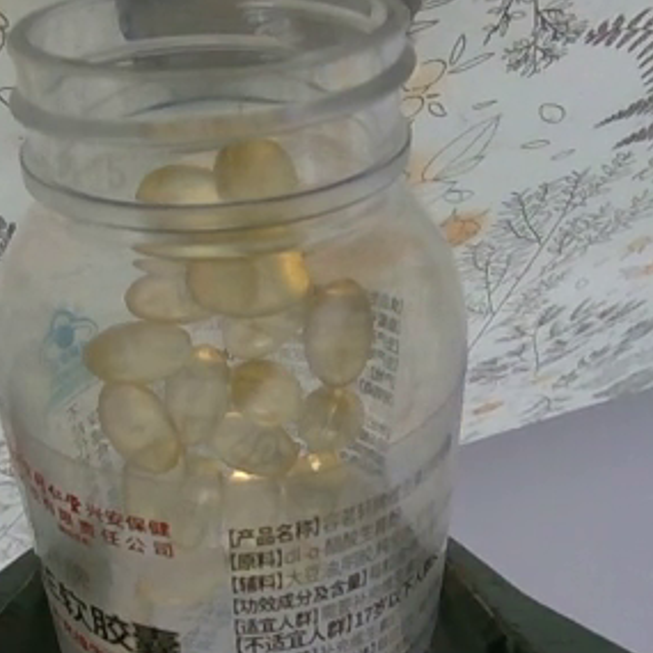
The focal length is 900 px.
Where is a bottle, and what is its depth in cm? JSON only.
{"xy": [227, 310], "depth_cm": 7.3}
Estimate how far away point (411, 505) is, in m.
0.087
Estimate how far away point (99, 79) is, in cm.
6.9
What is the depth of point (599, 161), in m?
0.256
